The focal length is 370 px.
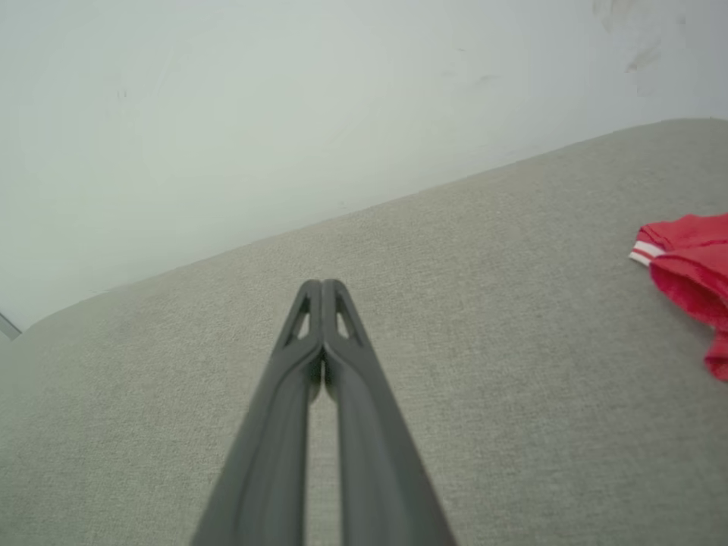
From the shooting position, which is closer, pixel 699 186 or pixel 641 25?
pixel 699 186

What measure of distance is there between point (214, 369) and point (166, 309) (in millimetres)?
174

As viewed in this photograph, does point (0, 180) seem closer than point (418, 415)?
No

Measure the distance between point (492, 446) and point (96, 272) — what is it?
90.2cm

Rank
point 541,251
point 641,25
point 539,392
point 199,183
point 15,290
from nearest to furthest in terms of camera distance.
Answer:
point 539,392
point 541,251
point 641,25
point 199,183
point 15,290

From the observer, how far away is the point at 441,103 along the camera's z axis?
587 millimetres

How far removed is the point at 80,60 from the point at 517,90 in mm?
689

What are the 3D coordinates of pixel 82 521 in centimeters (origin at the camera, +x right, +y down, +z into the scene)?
(-20.6, 18.4, 24.6)

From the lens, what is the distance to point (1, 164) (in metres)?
0.642

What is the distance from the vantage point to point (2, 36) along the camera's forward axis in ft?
1.693

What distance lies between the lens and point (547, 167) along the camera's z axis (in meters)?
0.427

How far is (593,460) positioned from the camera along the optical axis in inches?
7.64

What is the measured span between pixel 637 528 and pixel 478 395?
3.53 inches

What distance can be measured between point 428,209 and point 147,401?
34.8 cm

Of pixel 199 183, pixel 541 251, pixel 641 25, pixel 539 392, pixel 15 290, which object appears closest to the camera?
pixel 539 392

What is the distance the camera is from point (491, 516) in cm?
18.8

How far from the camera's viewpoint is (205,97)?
0.576 m

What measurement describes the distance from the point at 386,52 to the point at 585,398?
1.700 ft

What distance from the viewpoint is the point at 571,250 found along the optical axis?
0.305 meters

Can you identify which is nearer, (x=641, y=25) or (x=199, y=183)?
(x=641, y=25)

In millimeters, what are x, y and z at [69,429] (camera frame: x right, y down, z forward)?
(-280, 150, 321)

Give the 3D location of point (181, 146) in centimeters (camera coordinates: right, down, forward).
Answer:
(-32.0, -22.3, 62.1)

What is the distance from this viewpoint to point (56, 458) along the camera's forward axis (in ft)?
0.980
